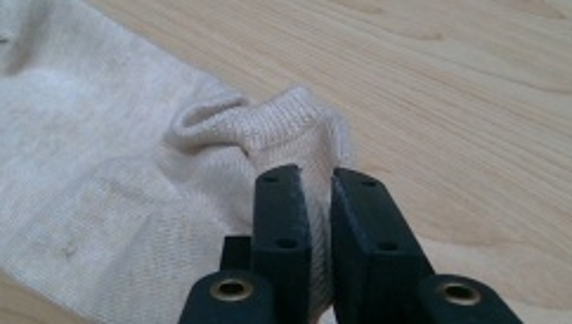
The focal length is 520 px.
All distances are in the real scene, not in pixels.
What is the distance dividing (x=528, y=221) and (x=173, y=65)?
13.5cm

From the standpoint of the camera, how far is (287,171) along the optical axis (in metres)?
0.097

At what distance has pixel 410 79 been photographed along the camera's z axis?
0.234 meters

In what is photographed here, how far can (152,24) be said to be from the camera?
243 millimetres

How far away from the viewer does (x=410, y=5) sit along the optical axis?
0.898ft

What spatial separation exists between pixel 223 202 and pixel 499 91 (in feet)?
0.572

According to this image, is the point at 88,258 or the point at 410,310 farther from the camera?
the point at 88,258

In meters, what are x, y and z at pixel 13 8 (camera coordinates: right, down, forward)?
(-0.081, -0.046, 0.153)

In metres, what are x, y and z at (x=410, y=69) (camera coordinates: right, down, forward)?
(0.056, -0.042, 0.238)

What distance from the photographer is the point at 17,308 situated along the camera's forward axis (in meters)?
0.147

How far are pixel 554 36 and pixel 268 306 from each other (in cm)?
25.8

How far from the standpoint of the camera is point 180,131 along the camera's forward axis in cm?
11.6

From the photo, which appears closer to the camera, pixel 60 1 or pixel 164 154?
pixel 164 154

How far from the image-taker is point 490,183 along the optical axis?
19.6cm

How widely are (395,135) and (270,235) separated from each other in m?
0.142

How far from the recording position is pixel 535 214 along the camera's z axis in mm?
189

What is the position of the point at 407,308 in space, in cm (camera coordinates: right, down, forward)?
(1.7, 2.1, 7.2)

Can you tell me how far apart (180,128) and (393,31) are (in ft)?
0.554

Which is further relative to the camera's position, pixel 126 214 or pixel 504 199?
pixel 504 199

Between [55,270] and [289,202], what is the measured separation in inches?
2.09

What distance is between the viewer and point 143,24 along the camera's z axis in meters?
0.242

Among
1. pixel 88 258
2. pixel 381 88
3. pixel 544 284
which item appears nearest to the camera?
pixel 88 258

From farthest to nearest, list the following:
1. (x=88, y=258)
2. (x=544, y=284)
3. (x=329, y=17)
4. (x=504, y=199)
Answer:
(x=329, y=17) > (x=504, y=199) > (x=544, y=284) > (x=88, y=258)
